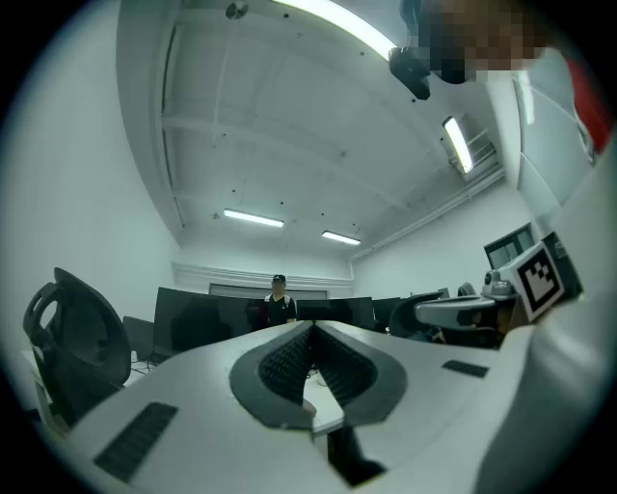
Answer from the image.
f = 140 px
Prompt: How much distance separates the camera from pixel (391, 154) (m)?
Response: About 2.13 m.

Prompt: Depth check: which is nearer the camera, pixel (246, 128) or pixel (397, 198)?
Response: Going with pixel (246, 128).

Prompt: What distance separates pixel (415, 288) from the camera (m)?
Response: It's about 2.85 m away.

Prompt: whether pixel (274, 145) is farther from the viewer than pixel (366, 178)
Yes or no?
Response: No

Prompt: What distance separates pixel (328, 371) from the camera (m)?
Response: About 0.08 m from the camera.

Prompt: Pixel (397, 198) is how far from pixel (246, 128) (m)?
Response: It's about 3.32 m.

